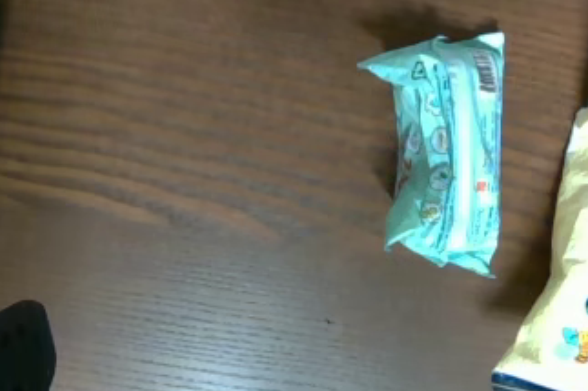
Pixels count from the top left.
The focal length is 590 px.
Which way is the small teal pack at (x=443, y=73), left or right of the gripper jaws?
right

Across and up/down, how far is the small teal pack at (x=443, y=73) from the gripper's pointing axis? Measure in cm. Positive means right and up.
[5.3, -2.8]

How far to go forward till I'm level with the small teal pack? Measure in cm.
19.3

